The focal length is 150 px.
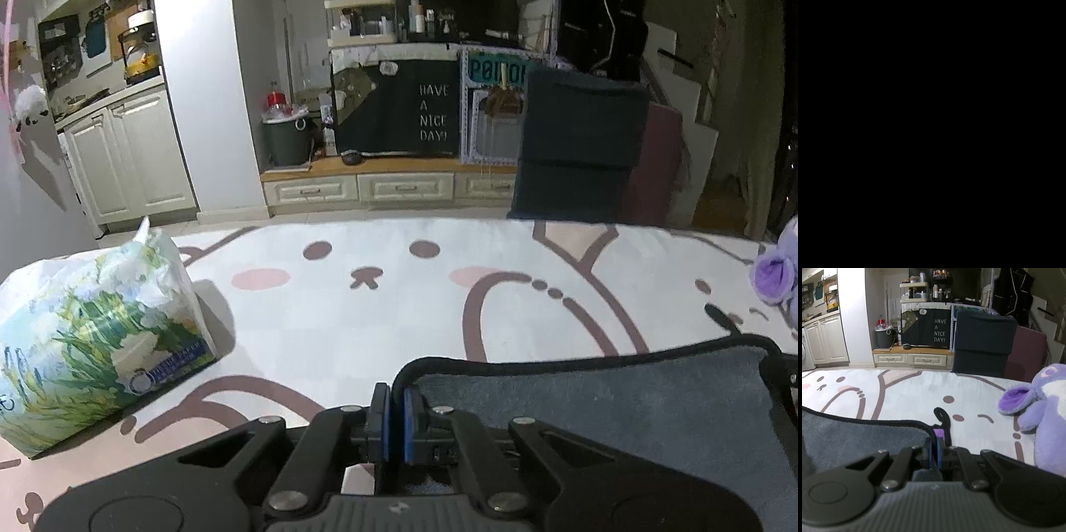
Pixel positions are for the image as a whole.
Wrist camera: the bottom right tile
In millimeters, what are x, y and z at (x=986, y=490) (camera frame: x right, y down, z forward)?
(22, 37, 52)

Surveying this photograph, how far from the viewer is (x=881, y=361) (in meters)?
1.962

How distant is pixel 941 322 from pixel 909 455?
1819mm

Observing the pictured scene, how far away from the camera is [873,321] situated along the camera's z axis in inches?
67.43

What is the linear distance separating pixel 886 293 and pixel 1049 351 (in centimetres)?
239.6

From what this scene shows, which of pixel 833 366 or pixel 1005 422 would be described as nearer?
pixel 1005 422

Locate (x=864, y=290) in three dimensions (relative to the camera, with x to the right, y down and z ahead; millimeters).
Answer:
(-835, -1333, 1324)

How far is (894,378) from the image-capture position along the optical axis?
31.9 centimetres

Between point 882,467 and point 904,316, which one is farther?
point 904,316

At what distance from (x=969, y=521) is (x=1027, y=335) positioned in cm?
169.2

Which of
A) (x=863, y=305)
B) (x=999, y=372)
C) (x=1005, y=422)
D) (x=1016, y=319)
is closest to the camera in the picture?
(x=1005, y=422)

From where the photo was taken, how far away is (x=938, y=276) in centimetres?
130.5

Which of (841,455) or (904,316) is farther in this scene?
(904,316)

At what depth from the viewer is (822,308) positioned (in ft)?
5.748

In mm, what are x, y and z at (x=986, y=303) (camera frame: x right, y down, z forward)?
(604, -1129, 1429)

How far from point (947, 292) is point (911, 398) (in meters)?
1.718

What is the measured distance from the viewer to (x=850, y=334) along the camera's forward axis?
1.711m

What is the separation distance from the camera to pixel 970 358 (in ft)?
3.041

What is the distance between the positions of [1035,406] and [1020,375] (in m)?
1.577

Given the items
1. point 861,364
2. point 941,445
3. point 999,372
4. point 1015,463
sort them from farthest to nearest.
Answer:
point 861,364, point 999,372, point 941,445, point 1015,463

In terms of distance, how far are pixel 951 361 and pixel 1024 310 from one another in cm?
111.4

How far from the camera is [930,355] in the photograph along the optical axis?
182.8cm

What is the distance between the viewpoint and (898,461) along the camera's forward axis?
0.076m
